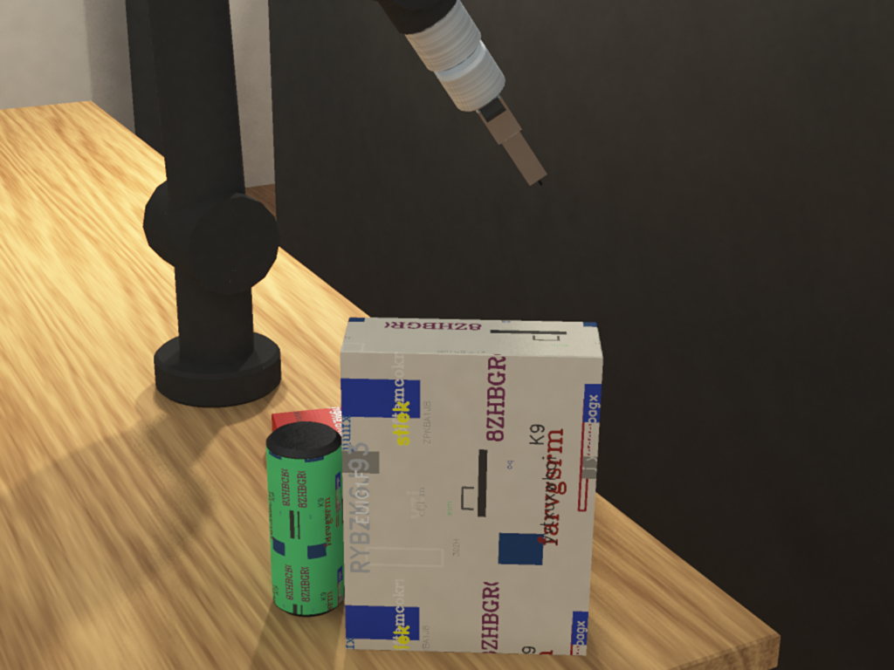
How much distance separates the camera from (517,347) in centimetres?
89.4

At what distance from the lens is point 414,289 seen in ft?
7.409

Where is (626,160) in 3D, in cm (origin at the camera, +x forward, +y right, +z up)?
(166.9, 21.3, 20.8)

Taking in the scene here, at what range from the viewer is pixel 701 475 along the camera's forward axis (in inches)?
64.68

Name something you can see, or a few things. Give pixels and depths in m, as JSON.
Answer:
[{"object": "can", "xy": [306, 517], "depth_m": 0.972}]

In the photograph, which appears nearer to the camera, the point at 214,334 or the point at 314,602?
the point at 314,602

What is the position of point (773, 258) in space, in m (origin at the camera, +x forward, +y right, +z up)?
(1.462, 0.340, 0.079)

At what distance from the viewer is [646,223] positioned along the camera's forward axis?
5.430 feet

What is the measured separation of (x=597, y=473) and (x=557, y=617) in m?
0.904

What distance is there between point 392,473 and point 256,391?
446 millimetres

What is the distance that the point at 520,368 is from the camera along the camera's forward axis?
0.886 meters

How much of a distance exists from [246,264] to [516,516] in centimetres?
47.5

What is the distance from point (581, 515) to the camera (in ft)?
3.034

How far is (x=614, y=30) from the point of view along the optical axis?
1.646 meters

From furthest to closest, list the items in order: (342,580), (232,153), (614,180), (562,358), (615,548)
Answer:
(614,180) → (232,153) → (615,548) → (342,580) → (562,358)

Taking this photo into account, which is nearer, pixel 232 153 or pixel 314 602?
pixel 314 602

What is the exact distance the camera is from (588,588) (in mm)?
946

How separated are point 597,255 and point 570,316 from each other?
0.115 metres
